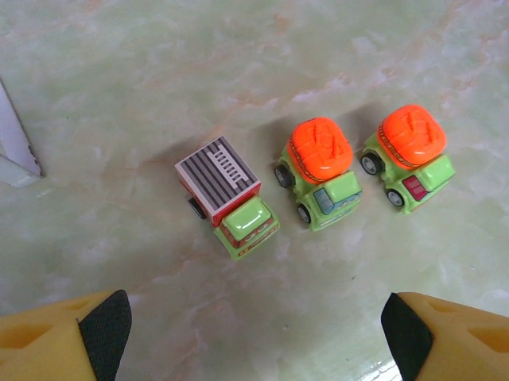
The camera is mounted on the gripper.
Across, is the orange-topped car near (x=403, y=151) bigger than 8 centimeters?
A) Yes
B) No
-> B) No
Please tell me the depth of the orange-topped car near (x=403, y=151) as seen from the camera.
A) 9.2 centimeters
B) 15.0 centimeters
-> B) 15.0 centimeters
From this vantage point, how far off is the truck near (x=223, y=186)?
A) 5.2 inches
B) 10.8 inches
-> A) 5.2 inches
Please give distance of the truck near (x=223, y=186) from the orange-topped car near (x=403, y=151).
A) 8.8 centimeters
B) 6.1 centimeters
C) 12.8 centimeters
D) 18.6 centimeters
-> A) 8.8 centimeters
